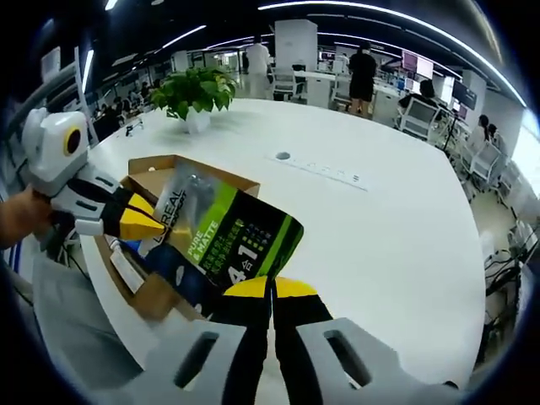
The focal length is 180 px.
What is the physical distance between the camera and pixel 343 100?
2464mm

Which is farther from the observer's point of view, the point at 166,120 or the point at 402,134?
the point at 166,120

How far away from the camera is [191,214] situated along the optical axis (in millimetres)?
154

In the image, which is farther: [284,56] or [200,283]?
[284,56]

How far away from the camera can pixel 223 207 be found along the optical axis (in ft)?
0.491

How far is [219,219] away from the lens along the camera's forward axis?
0.148m

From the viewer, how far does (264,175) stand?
0.445 meters

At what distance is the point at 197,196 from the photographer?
0.518ft

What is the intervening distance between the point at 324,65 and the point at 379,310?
5886mm

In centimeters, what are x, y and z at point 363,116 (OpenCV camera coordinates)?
(142.3, -127.0, 225.4)

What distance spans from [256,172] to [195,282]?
1.140ft

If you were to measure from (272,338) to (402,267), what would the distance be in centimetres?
25.4

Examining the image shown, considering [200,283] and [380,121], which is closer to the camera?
[200,283]

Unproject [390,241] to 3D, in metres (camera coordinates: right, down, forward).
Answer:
(0.236, 0.083, 0.286)

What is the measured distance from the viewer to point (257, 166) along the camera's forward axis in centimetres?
47.2

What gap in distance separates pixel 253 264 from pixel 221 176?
0.293 meters

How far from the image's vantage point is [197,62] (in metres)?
4.545
